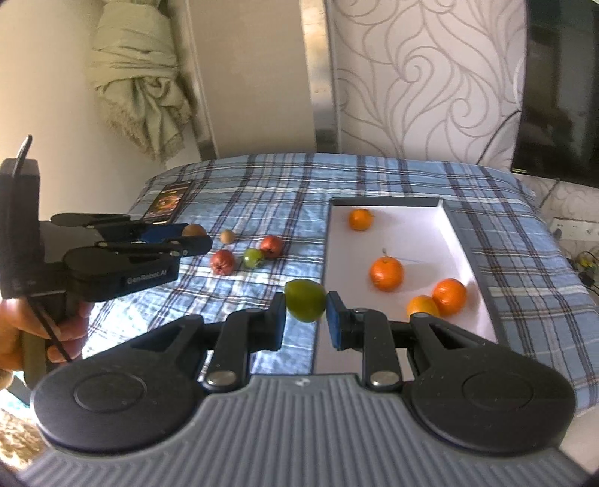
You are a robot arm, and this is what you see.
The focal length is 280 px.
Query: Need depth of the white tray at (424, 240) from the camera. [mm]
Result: It's about 370 mm away.
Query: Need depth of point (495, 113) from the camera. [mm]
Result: It's about 553 mm away.
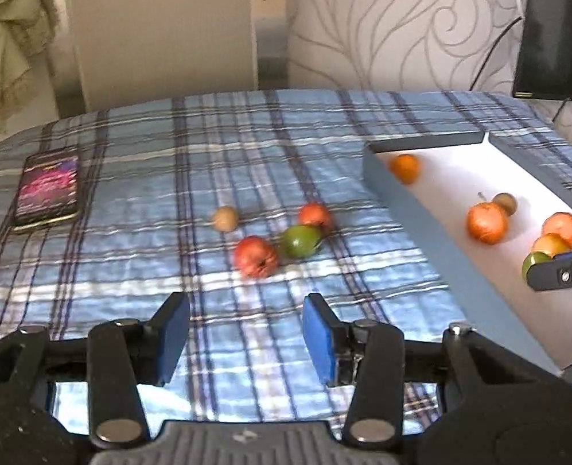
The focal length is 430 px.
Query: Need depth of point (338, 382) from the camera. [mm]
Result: It's about 105 mm away.
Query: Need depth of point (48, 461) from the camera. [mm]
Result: It's about 50 mm away.
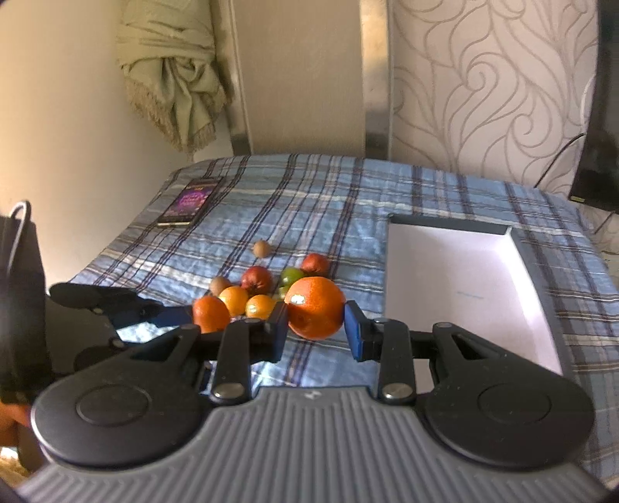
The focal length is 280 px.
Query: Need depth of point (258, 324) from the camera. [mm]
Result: It's about 95 mm away.
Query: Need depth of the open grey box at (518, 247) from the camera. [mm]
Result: It's about 293 mm away.
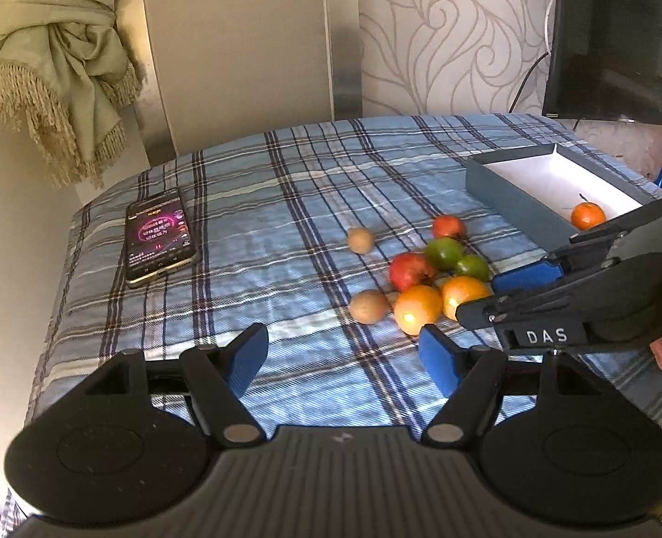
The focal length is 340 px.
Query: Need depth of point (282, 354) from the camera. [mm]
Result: It's about 232 mm away.
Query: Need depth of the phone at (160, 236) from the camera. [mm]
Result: It's about 336 mm away.
